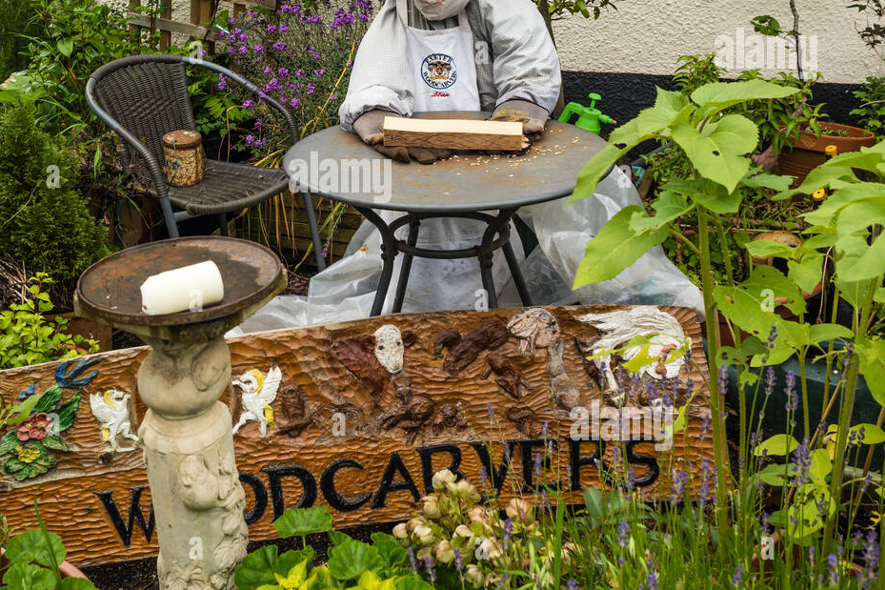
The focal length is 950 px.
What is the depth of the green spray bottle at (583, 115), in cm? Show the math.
Endpoints: (558, 119), (601, 97)
Actual size ≈ 23.5 cm
Apparent size = √((601 − 558)² + (119 − 97)²) = 48 px
Distance from the camera = focal length × actual size ÷ apparent size = 950 × 23.5 ÷ 48 = 465.1 cm
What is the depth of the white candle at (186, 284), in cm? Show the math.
Endpoints: (141, 301), (222, 280)
Actual size ≈ 14.6 cm
Apparent size = √((222 − 141)² + (301 − 280)²) = 84 px
Distance from the camera = focal length × actual size ÷ apparent size = 950 × 14.6 ÷ 84 = 165.1 cm
